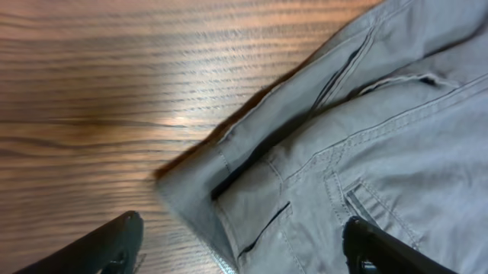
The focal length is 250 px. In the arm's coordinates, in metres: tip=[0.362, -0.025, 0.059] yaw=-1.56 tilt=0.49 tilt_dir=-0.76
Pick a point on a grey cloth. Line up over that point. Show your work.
Grey cloth: at (360, 143)
Where the gripper would land: (208, 180)
Offset right in the image ≈ 0.098 m
Offset up in the image ≈ 0.022 m
Image right, in the arm's axes = (cos(yaw), sin(yaw)) = (cos(-1.56), sin(-1.56)) = (0.011, -1.000)
Image up, in the arm's axes = (-sin(yaw), cos(yaw)) = (1.000, 0.011)
Move = offset right × image right + offset up × image up = 0.098 × (0.011, -1.000) + 0.022 × (1.000, 0.011) = (0.023, -0.098) m
New position = tip + move = (0.362, -0.025) + (0.023, -0.098) = (0.385, -0.123) m
Length of the move = √(0.023² + (-0.098)²) = 0.101 m
Already lined up (within 0.02 m)? 0.101 ≥ 0.02, so no
